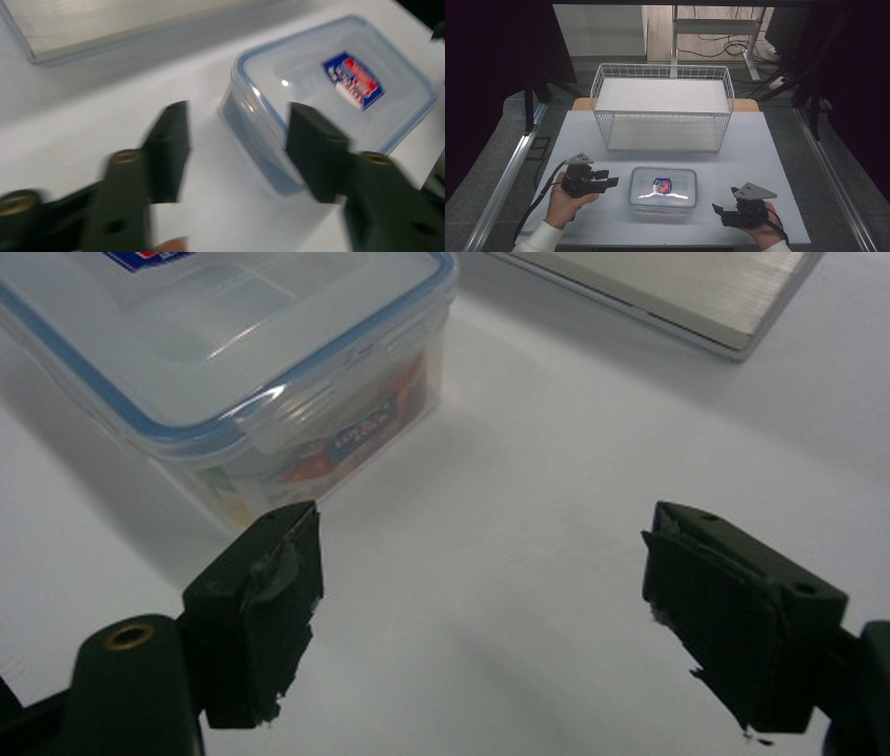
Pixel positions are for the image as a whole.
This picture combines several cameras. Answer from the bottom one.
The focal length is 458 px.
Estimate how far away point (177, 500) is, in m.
0.19
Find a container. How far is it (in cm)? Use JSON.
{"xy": [242, 368], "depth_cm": 13.0}
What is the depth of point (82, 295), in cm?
14.7
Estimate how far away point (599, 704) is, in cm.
14.9
